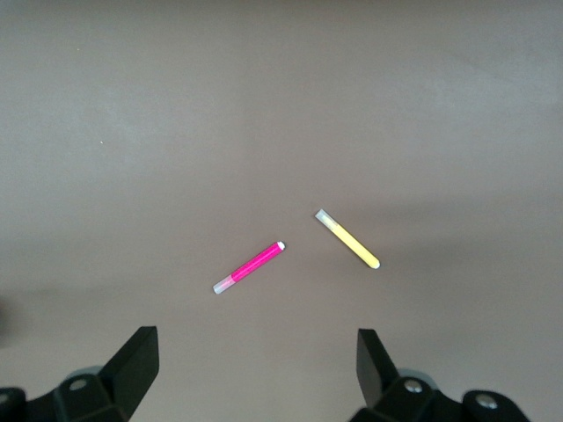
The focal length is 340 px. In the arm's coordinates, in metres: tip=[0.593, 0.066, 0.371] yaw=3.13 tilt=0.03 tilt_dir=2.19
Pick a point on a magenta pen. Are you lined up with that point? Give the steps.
Magenta pen: at (278, 246)
Where the gripper would land: (269, 216)
Gap right in the image ≈ 0.013 m
Gap up in the image ≈ -0.048 m
Image right, in the arm's axes = (cos(yaw), sin(yaw)) = (cos(3.13), sin(3.13)) = (-1.000, 0.012)
Image up, in the arm's axes = (-sin(yaw), cos(yaw)) = (-0.012, -1.000)
Move = gap right × image right + gap up × image up = 0.013 × (-1.000, 0.012) + (-0.048) × (-0.012, -1.000) = (-0.012, 0.048) m
Goal = tip + move = (0.593, 0.066) + (-0.012, 0.048) = (0.581, 0.114) m
Distance to move = √((-0.012)² + 0.048²) = 0.049 m
Lined up (within 0.02 m)? 0.049 ≥ 0.02, so no
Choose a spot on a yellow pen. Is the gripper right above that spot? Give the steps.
Yellow pen: at (323, 217)
Where the gripper would land: (269, 216)
Gap right in the image ≈ 0.083 m
Gap up in the image ≈ -0.003 m
Image right, in the arm's axes = (cos(yaw), sin(yaw)) = (cos(3.13), sin(3.13)) = (-1.000, 0.012)
Image up, in the arm's axes = (-sin(yaw), cos(yaw)) = (-0.012, -1.000)
Move = gap right × image right + gap up × image up = 0.083 × (-1.000, 0.012) + (-0.003) × (-0.012, -1.000) = (-0.083, 0.004) m
Goal = tip + move = (0.593, 0.066) + (-0.083, 0.004) = (0.510, 0.070) m
Distance to move = √((-0.083)² + 0.004²) = 0.083 m
Lined up (within 0.02 m)? 0.083 ≥ 0.02, so no
